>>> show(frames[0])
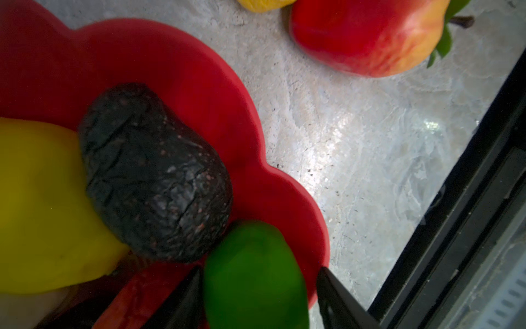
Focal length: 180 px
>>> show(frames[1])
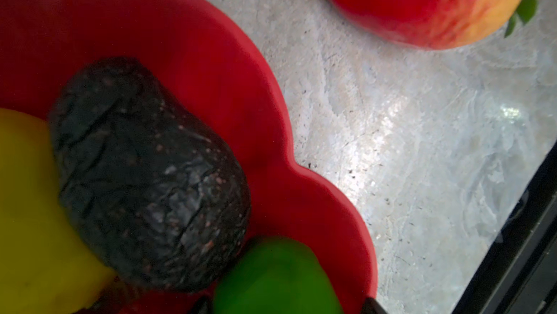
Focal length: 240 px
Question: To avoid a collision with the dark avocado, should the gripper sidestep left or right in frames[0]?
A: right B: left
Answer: A

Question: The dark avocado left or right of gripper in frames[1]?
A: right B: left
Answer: B

